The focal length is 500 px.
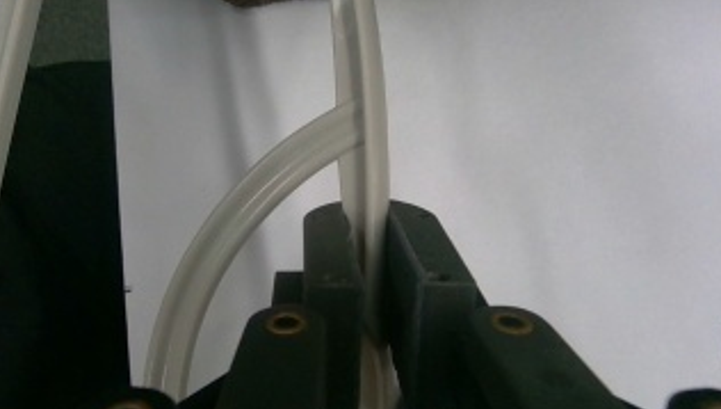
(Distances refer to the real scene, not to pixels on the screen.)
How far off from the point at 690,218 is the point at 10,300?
349 mm

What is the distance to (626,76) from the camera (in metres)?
0.268

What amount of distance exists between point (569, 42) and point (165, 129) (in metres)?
0.215

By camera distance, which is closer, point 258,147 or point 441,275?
point 441,275

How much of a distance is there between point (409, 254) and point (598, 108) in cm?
21.9

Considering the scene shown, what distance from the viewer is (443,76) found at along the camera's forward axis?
26.3 cm

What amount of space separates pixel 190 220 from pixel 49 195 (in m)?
0.122

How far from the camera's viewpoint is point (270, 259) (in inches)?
8.92

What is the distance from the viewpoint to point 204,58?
260mm

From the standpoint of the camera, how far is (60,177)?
0.960 ft

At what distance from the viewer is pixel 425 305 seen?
7.3cm

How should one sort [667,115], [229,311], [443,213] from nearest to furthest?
1. [229,311]
2. [443,213]
3. [667,115]

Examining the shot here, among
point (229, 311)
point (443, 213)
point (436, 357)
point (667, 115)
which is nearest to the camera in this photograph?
point (436, 357)

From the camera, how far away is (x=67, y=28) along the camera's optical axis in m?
0.901

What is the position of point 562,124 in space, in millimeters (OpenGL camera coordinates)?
(100, 39, -257)

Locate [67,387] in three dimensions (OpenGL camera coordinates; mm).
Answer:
(-163, -101, -258)

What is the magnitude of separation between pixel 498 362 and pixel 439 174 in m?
0.187

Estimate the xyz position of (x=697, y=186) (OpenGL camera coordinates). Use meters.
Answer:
(0.159, 0.008, -0.249)

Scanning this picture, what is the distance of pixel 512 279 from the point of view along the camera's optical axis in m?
0.230

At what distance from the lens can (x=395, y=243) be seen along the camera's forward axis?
0.087 m

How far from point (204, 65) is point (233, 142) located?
0.161 ft

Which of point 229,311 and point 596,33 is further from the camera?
point 596,33

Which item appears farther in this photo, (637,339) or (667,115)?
(667,115)
